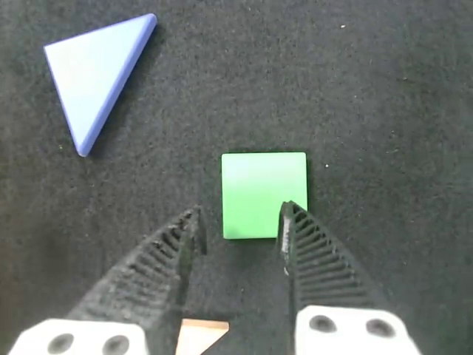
- Please report the distance between the lens and the tan triangle @ x=200, y=335. Give it in inches.
- 5.5 inches
- will need to grip the green square, how wide is it
Give it in inches.
- 1.4 inches
